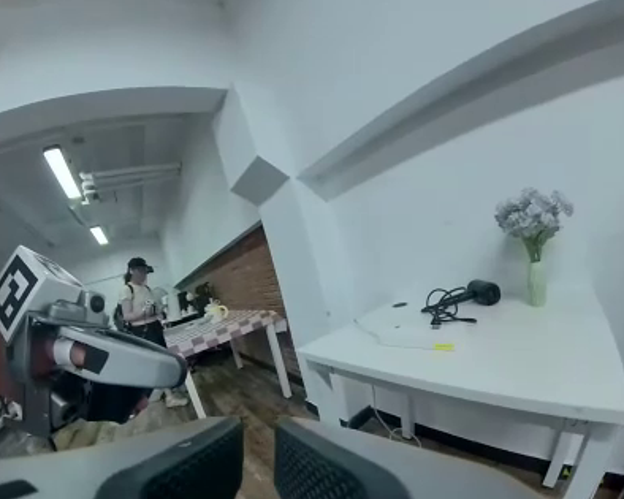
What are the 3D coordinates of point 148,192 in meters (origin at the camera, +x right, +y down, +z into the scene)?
(-2.981, -1.200, 3.862)

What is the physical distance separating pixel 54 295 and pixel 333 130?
3.779 feet

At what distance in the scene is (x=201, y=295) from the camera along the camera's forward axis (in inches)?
134.93

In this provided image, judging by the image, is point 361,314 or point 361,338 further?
point 361,314

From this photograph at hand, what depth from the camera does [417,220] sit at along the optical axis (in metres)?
1.03

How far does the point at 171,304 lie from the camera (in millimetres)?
1917

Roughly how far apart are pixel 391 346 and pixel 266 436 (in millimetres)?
1291

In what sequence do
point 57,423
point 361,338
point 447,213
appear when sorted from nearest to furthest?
point 57,423 → point 361,338 → point 447,213

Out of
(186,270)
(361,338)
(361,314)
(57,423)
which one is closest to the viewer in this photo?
(57,423)

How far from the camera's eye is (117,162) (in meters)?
2.82

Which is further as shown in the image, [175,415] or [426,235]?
[175,415]

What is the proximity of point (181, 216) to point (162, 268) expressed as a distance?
2.40m

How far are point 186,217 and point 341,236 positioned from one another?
2.88m

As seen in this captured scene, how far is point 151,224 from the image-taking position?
16.355ft

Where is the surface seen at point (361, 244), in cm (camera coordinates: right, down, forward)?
(25.9, -2.8, 127.2)

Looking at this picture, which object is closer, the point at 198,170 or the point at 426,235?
the point at 426,235

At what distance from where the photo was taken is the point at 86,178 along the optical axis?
7.266 ft

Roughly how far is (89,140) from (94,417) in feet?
11.74

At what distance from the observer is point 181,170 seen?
3.14m

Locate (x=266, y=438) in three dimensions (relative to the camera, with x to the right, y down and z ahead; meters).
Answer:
(-0.256, 1.251, 1.268)

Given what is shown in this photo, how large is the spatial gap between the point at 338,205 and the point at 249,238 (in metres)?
1.16

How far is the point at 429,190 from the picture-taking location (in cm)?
97.0

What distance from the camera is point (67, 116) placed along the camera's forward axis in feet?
2.77
